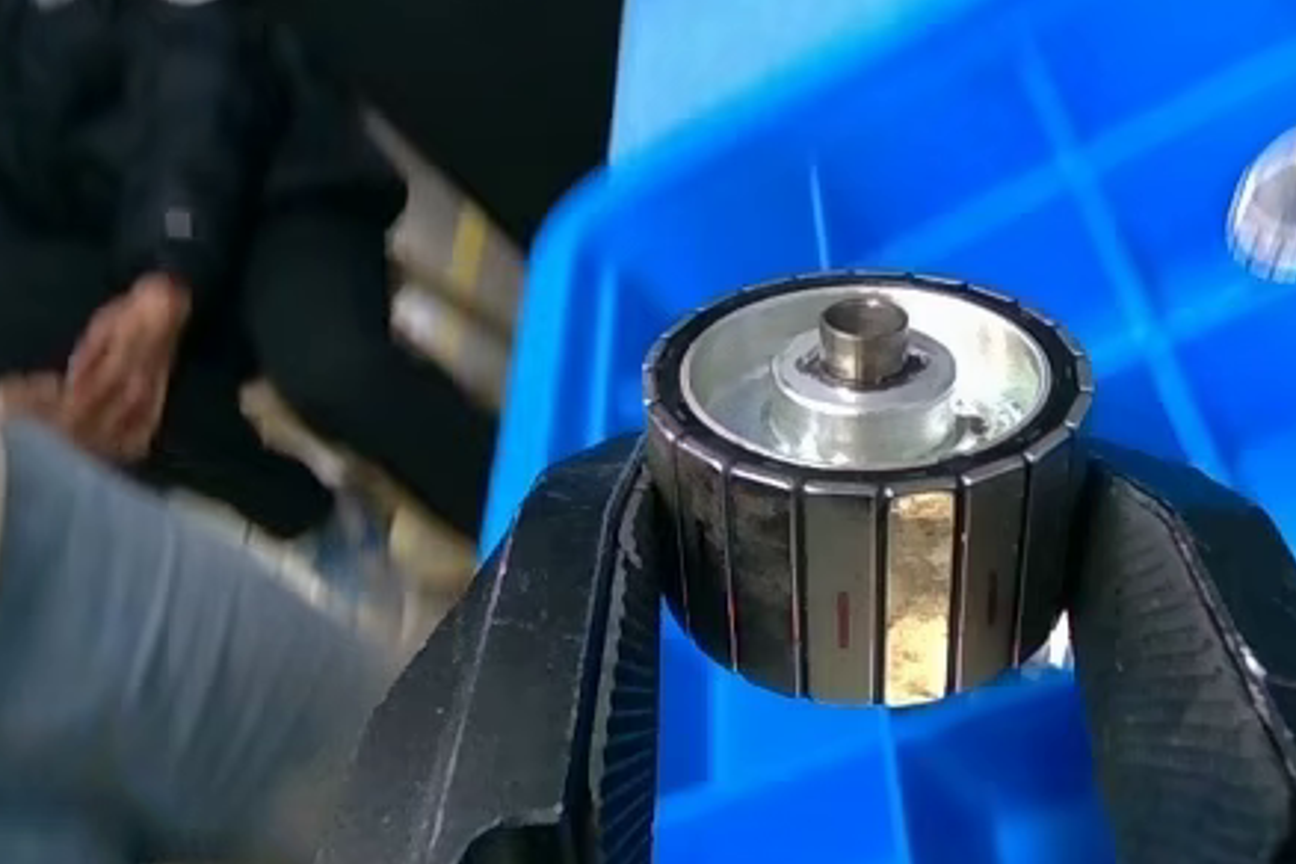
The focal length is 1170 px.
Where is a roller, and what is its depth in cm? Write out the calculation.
Location: (862, 480)
Endpoints: (653, 479), (1075, 501)
Size in the image = sqrt((1075 - 653)^2 + (501 - 479)^2) = 423 px
Real size: about 3.2 cm
Depth = focal length * real size / size in the image = 1170 * 3.2 / 423 = 8.9 cm
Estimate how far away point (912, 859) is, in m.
0.155
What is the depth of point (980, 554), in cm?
8.4
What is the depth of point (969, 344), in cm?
10.1
